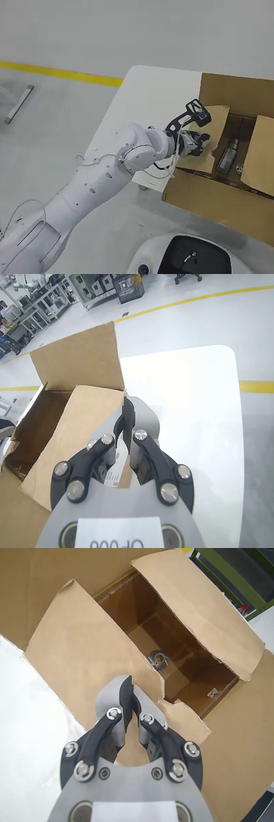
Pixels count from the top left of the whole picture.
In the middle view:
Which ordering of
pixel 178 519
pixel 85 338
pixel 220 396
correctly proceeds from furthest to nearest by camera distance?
pixel 220 396
pixel 85 338
pixel 178 519

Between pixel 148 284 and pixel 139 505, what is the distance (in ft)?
11.57

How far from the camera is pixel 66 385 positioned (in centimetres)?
31.5

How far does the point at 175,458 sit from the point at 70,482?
291 mm

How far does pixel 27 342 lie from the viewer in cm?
364.7

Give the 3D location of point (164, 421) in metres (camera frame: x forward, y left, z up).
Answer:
(0.361, -0.074, -0.030)

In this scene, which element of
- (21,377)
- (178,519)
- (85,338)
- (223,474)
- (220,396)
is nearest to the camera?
(178,519)

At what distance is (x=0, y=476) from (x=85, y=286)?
387.6 cm

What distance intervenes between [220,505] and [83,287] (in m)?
4.04

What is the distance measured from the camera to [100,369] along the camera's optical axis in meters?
0.24

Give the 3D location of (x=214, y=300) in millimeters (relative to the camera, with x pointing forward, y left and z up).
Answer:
(1471, -976, 1375)

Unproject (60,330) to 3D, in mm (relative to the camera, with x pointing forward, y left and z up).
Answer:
(2927, 2017, 2106)

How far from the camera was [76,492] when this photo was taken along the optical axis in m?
0.06

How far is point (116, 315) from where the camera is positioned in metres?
2.18

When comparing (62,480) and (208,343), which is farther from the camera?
(208,343)

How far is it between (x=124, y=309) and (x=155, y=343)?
1397 millimetres

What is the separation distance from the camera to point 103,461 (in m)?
0.08

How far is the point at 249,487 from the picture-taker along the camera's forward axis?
2.235ft

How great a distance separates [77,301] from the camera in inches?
145.98

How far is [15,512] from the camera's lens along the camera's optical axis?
0.19 m

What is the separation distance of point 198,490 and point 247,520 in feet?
2.27

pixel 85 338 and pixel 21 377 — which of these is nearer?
pixel 85 338

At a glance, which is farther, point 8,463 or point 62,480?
point 8,463
